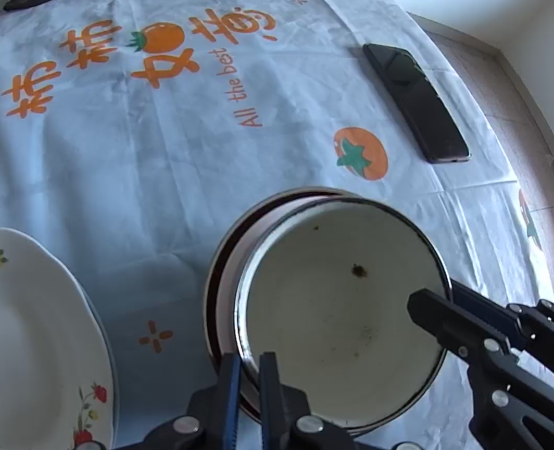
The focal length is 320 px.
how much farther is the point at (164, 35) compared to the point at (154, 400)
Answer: roughly 10.6 cm
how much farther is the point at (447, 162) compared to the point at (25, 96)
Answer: roughly 8.0 cm
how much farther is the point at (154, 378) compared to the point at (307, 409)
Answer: roughly 8.4 cm
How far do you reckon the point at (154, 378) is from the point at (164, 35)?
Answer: roughly 30.7 cm
